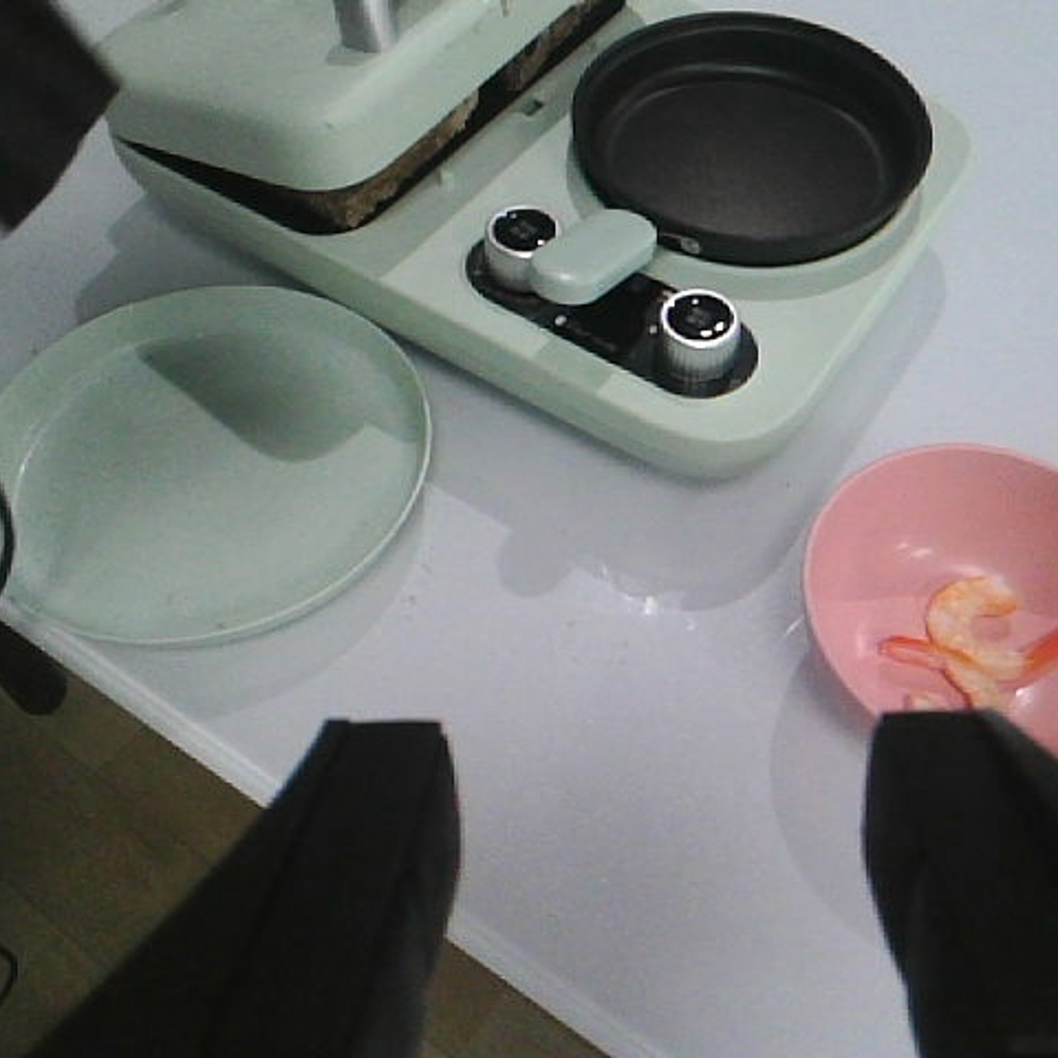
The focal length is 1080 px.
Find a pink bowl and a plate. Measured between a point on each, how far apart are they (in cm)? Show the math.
Pink bowl: at (937, 516), depth ≈ 43.2 cm
Plate: at (212, 452), depth ≈ 46.7 cm
Gap in the image plane ≈ 30.3 cm
Depth gap = 46.7 - 43.2 = 3.5 cm
Straight-line distance = √(gap in the image plane² + depth gap²) = √(30.3² + 3.5²) = 30.5 cm
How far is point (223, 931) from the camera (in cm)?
8.1
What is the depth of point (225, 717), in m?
0.407
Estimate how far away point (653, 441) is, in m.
0.428
